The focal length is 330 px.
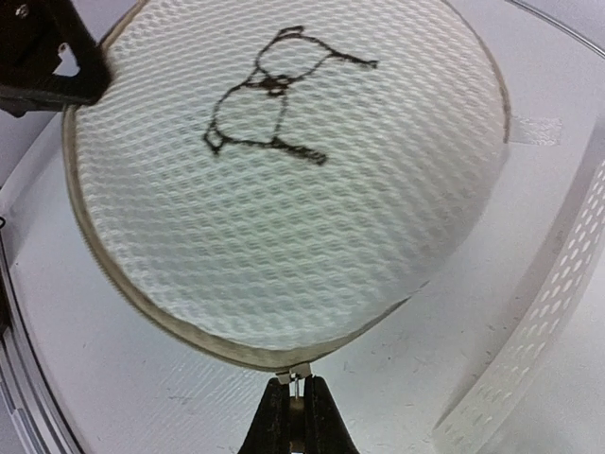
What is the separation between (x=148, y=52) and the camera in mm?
111

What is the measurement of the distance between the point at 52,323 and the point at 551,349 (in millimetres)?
459

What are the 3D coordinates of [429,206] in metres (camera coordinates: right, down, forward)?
(0.039, -0.006, 0.089)

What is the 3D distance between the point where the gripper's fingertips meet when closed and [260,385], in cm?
13.5

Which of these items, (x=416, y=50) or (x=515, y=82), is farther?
(x=515, y=82)

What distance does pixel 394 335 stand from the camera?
0.665 ft

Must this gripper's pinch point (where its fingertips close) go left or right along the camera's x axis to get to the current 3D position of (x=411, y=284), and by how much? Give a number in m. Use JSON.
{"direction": "right", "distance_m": 0.031}

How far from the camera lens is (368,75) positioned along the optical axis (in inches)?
3.89

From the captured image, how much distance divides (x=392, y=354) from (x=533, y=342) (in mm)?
102

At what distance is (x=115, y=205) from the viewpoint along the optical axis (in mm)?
101

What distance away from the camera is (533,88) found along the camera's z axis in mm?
236

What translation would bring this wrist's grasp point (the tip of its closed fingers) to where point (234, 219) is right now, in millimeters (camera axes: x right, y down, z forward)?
(-19, -53, 1)

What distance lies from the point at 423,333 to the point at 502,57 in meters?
0.282

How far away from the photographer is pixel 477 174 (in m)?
0.089

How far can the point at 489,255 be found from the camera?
7.98 inches

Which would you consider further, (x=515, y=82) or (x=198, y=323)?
(x=515, y=82)

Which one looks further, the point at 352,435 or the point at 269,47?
the point at 352,435

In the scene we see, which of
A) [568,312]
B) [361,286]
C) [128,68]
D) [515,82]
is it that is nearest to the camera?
[361,286]

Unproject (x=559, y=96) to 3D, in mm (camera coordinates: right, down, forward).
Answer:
(256, -128, 227)

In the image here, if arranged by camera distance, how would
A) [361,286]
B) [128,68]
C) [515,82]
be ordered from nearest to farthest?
[361,286] < [128,68] < [515,82]

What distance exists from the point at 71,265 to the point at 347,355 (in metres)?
0.295

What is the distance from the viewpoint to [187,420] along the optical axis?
213 millimetres

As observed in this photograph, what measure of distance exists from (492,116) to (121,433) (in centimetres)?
33.7

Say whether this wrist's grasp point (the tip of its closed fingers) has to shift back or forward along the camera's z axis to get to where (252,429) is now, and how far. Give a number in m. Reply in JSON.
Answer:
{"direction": "back", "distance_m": 0.029}

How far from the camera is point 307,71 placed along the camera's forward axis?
10.2 centimetres

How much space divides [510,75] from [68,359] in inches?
20.67

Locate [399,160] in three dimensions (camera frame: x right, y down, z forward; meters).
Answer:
(0.031, -0.020, 0.093)
